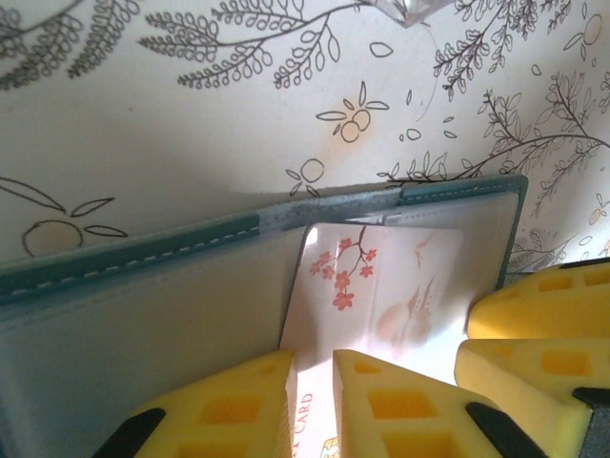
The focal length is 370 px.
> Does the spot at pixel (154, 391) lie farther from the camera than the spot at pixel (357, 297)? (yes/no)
No.
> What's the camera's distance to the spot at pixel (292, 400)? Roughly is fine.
3 in.
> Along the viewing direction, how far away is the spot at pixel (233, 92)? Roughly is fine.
3 in.
